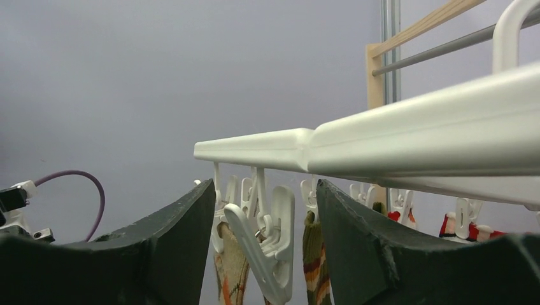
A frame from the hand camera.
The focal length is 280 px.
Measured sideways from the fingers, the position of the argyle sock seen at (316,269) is 1.6 inches right.
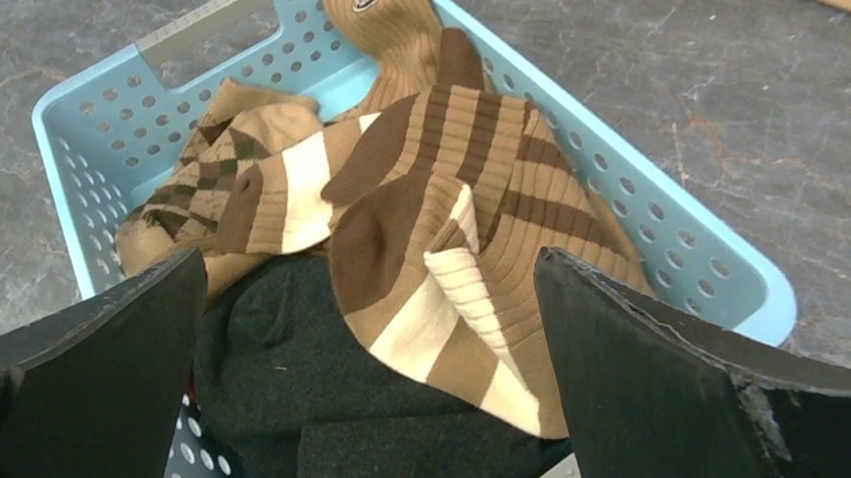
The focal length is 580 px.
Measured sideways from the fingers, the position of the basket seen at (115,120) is 5.8 inches left.
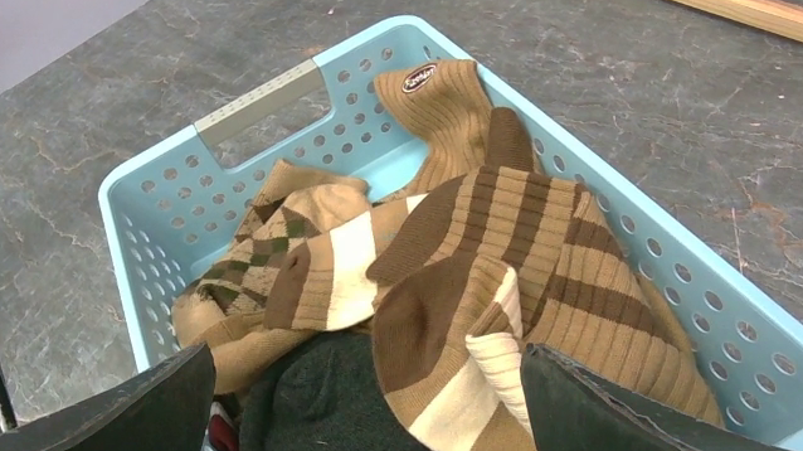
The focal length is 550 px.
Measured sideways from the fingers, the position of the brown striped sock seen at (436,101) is 1.4 inches right.
